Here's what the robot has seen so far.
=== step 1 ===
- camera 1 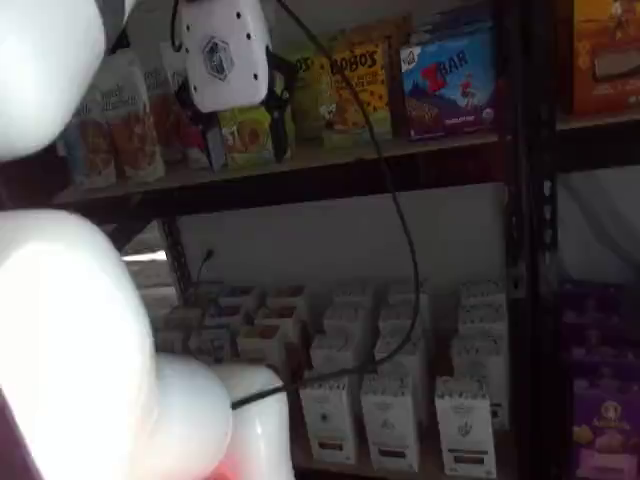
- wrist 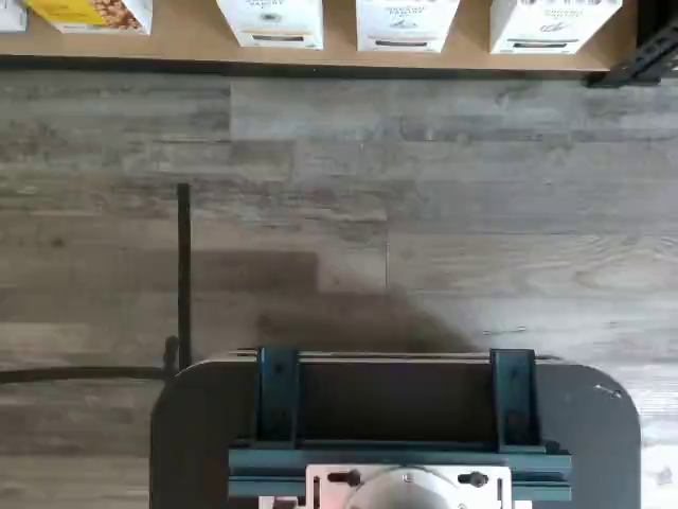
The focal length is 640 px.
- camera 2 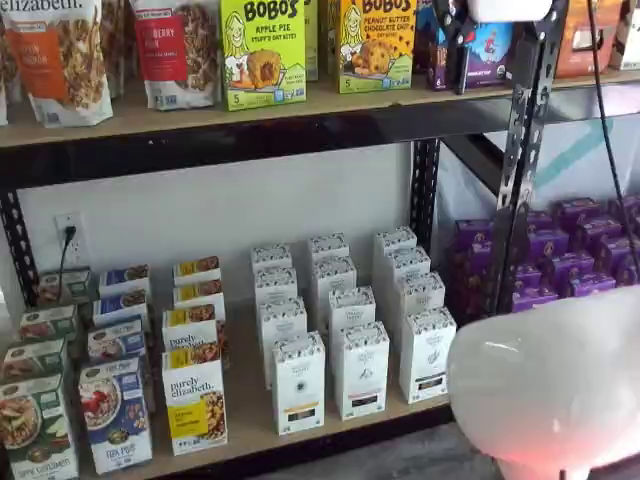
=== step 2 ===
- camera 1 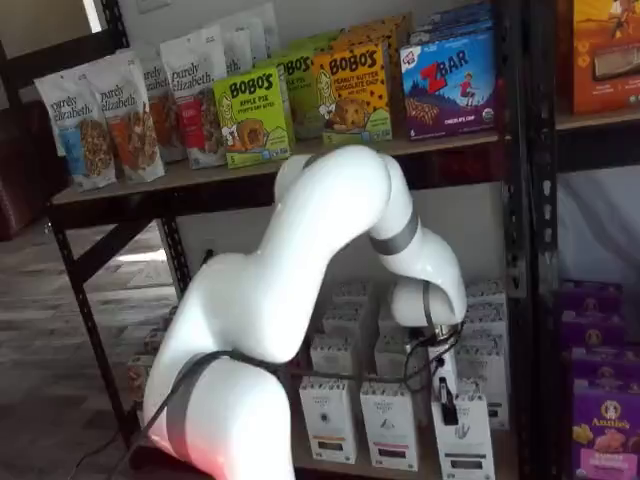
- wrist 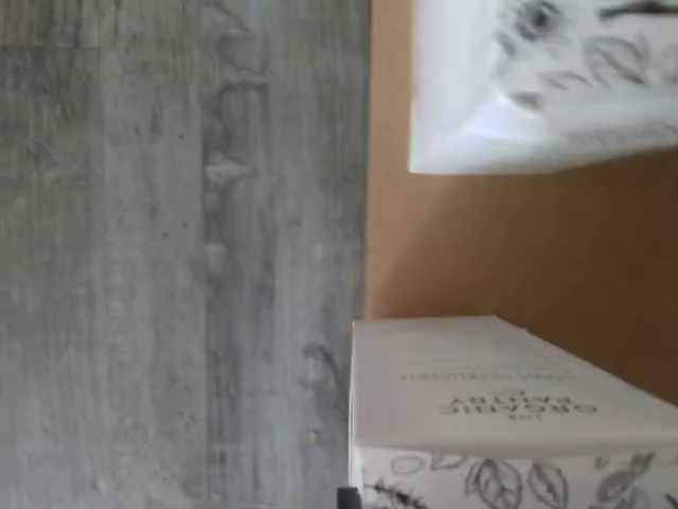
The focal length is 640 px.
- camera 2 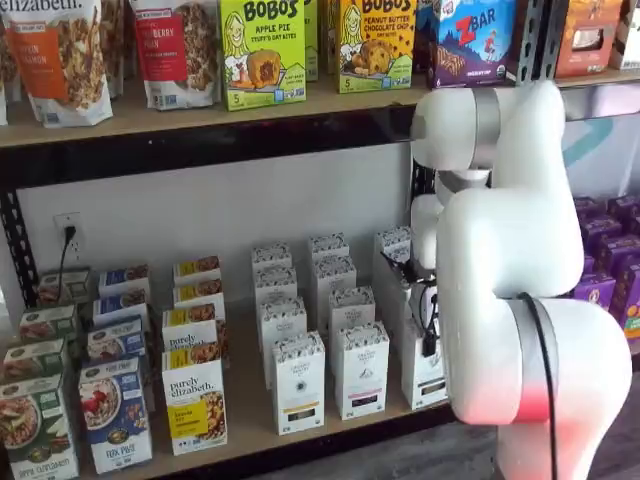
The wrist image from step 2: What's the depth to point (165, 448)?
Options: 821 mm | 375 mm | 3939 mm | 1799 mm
375 mm
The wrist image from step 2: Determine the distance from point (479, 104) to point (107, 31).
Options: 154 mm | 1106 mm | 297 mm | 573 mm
297 mm
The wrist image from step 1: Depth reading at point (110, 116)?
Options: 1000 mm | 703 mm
1000 mm
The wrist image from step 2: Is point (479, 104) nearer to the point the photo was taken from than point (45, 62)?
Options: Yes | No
Yes
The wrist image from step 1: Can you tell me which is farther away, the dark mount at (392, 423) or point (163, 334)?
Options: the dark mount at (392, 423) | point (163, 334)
point (163, 334)
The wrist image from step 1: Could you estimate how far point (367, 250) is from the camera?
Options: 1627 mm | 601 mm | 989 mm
989 mm
